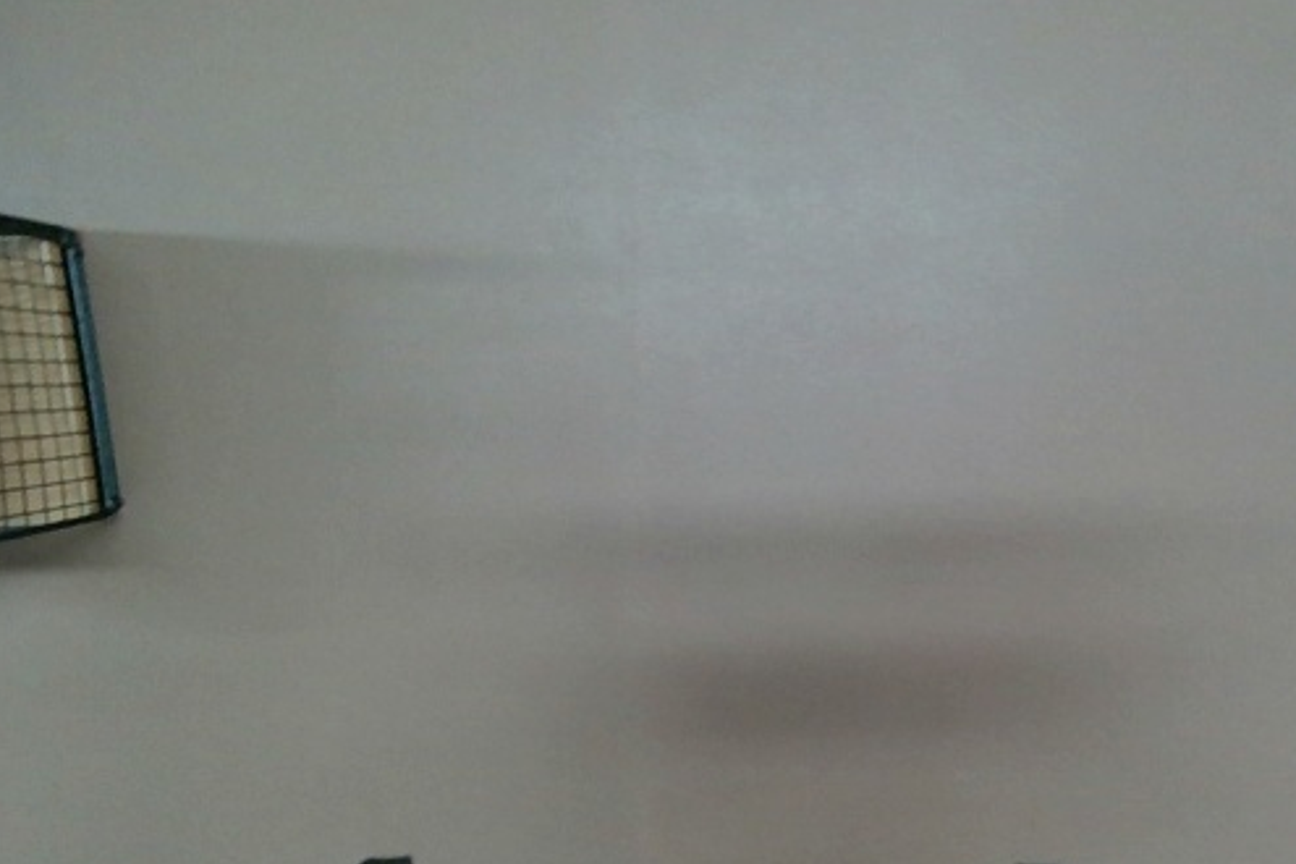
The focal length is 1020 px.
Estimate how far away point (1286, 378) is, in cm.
55.0
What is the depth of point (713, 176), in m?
0.538
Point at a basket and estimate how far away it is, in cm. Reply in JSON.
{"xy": [27, 375], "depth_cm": 50.9}
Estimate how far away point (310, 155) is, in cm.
54.0
